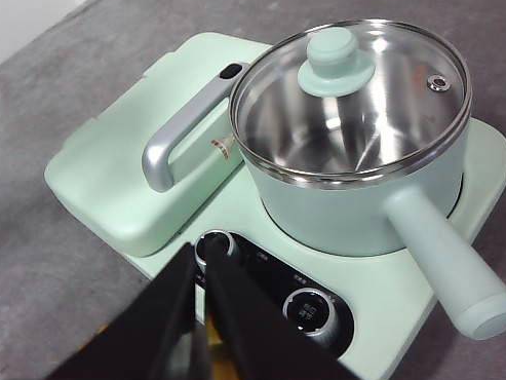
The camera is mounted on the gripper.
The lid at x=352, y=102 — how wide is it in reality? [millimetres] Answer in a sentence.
The real-world width of the lid at x=352, y=102 is close to 99 millimetres.
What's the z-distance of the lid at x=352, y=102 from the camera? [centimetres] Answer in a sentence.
Seen from the camera, the lid at x=352, y=102 lies at a depth of 29.3 centimetres.
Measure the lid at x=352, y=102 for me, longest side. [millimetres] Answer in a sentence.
The physical length of the lid at x=352, y=102 comes to roughly 147 millimetres.
